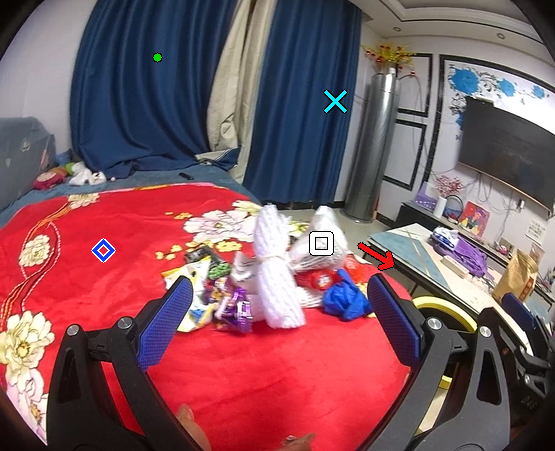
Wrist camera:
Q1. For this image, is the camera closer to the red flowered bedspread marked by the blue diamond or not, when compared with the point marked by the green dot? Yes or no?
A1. yes

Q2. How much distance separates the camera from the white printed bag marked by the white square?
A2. Estimated at 259 mm.

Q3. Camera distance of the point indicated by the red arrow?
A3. Close to 833 mm.

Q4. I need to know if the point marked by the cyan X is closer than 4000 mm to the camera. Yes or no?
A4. yes

